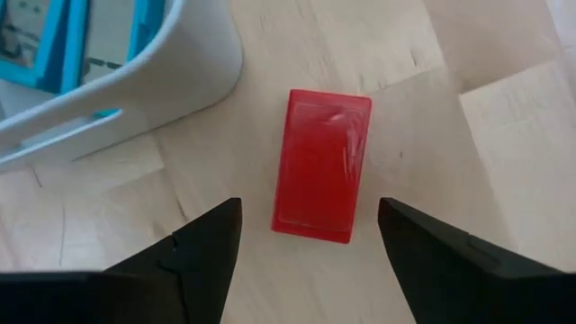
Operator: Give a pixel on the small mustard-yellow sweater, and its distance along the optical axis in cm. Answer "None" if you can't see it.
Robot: None
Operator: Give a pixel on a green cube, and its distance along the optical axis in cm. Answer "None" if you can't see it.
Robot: None
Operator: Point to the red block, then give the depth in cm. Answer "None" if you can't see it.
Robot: [321, 165], 11.5cm
